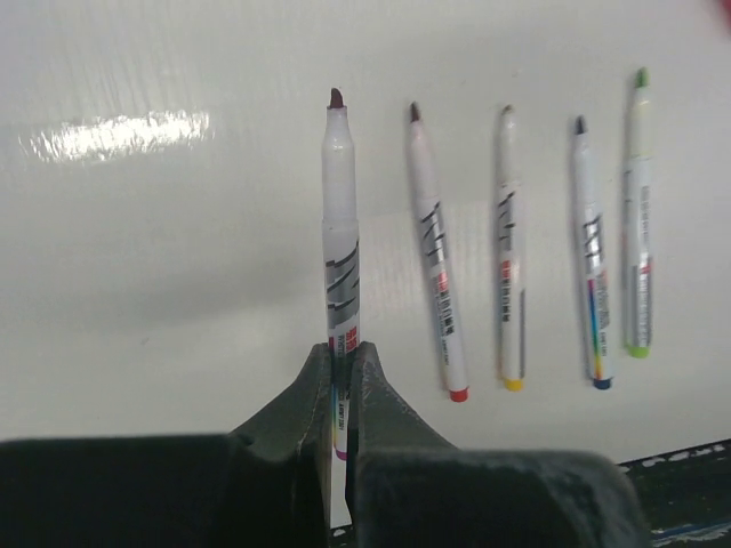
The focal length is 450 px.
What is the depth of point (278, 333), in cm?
19.3
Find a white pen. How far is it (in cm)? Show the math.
Pixel: (432, 234)
Edge pixels: (412, 103), (458, 401)
Size in the image = √((458 - 412)² + (401 - 103)²) = 302 px
Real size ≈ 13.4 cm
Depth = focal length × real size / size in the image = 450 × 13.4 / 302 = 20.0 cm
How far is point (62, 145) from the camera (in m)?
0.15
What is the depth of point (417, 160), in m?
0.17
